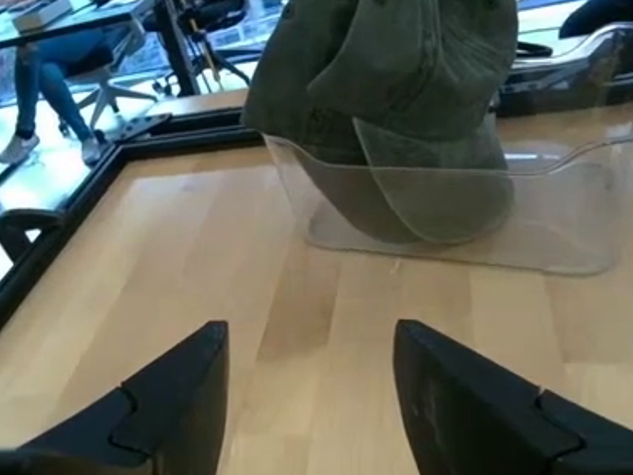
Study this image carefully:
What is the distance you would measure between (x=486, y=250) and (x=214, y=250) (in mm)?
226

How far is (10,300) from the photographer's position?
45.7cm

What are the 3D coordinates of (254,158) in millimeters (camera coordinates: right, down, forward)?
(-70, -88, 600)

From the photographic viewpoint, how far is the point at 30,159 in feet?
9.75

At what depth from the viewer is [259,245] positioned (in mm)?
473

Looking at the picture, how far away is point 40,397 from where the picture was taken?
37.3 centimetres

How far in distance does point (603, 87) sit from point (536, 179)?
0.22 metres

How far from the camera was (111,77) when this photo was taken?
289.8 centimetres

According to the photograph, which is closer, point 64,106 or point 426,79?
point 426,79

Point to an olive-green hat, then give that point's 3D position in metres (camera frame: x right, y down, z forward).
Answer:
(401, 51), at (0.049, -0.108, 0.325)

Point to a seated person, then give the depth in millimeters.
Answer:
(47, 82), 2593 millimeters

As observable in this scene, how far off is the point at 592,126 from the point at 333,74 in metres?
0.30

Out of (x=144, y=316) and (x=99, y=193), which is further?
(x=99, y=193)

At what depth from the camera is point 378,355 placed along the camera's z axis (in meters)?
0.35

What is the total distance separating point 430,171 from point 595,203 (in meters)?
0.10

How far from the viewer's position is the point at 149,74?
10.711 feet

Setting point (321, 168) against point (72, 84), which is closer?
point (321, 168)

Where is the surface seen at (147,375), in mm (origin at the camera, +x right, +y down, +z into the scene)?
(-25, 20, 76)

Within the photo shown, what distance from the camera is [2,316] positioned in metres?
0.44
